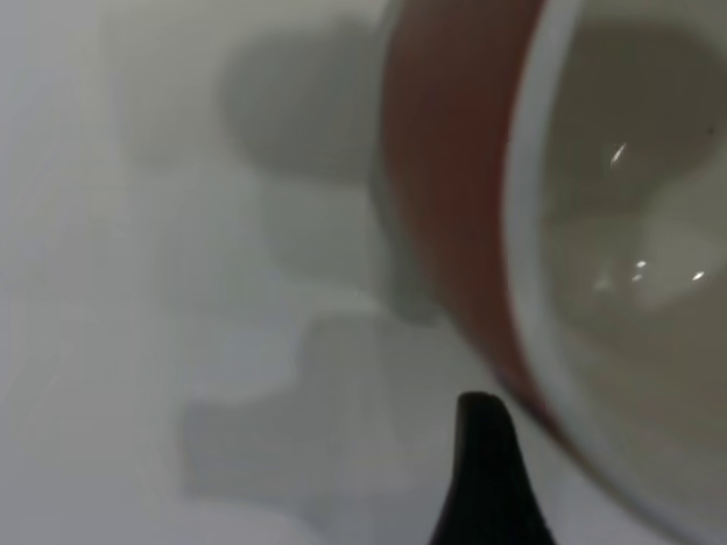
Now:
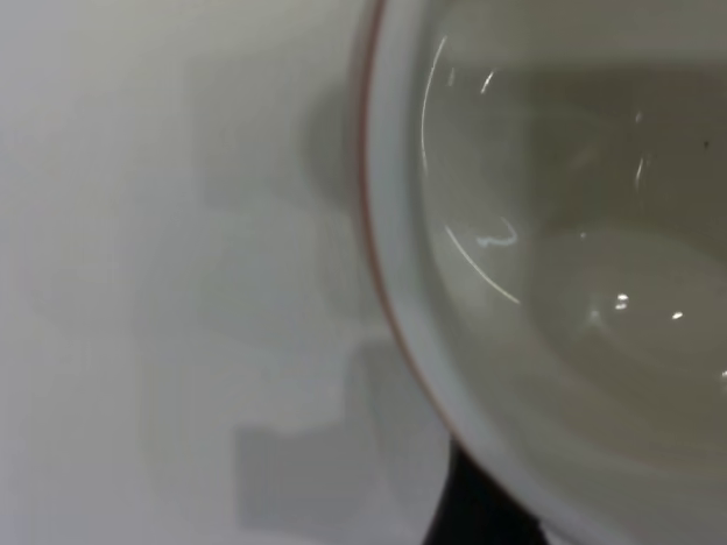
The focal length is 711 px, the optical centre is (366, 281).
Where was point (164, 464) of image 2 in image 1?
[63, 79]
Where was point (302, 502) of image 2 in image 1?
[228, 116]
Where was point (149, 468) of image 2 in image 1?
[45, 87]
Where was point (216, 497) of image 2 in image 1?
[127, 118]
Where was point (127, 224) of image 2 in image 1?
out of view
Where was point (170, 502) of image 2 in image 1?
[74, 128]
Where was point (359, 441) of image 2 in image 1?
[288, 35]
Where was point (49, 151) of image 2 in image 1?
out of view
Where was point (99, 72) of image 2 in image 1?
out of view
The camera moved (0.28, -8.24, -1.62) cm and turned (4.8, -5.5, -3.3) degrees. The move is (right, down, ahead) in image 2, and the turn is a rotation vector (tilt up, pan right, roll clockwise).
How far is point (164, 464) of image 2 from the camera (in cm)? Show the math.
Match in image 1: (63, 79)
Lens distortion: small
Without the rotation = (63, 79) rotated by (-4.8, 5.5, 3.3) degrees = (156, 134)
Parallax in y = 134 - 464 = -330 px
Pixels from centre = 134 - 281 = -147 px
Depth = (focal length × move down - pixels from centre × move ahead) / parallax = (711 × (-8.24) - (-147) × (-1.62)) / (-330) = (-5858.64 - 238.14) / (-330) = -6096.78 / (-330) = 18.5 cm
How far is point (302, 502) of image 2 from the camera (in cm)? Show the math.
Match in image 1: (228, 116)
Lens distortion: small
Without the rotation = (228, 116) rotated by (-4.8, 5.5, 3.3) degrees = (307, 174)
Parallax in y = 174 - 502 = -328 px
Pixels from centre = 174 - 281 = -107 px
Depth = (focal length × move down - pixels from centre × move ahead) / parallax = (711 × (-8.24) - (-107) × (-1.62)) / (-328) = (-5858.64 - 173.34) / (-328) = -6031.98 / (-328) = 18.4 cm
